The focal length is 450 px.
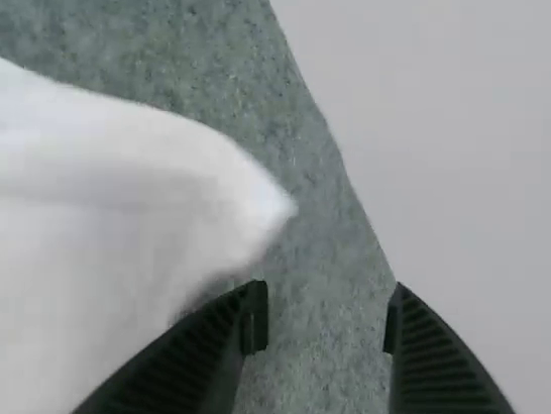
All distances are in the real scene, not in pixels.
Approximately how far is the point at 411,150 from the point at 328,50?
7.7 cm

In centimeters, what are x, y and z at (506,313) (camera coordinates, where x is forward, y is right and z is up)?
(31.5, 16.1, -7.4)

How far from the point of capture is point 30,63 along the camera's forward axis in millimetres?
143

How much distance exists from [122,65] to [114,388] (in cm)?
12.2

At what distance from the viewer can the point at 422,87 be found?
0.25 meters

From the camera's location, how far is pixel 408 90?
0.25 meters

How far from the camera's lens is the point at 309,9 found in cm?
24.6

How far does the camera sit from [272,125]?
0.24 m

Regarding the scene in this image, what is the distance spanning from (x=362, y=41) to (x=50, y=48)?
0.521 feet

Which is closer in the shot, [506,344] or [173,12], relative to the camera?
[173,12]

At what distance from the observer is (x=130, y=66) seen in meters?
0.17

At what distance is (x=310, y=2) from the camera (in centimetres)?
24.4

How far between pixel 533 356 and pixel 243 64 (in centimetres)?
28.2

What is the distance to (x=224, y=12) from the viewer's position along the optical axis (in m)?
0.21

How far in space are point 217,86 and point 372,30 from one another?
0.308 ft

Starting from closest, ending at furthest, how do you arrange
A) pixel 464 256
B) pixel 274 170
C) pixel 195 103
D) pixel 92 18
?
pixel 92 18
pixel 195 103
pixel 274 170
pixel 464 256

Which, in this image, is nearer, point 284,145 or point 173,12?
point 173,12

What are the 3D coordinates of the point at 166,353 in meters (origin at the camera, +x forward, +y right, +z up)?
(0.096, -0.023, -0.030)

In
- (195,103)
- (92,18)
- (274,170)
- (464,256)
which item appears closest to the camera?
(92,18)

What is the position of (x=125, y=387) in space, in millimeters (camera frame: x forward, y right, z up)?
(86, -28, -33)

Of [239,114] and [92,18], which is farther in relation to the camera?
[239,114]

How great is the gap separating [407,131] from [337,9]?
3.14 inches

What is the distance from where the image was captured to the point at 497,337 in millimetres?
329
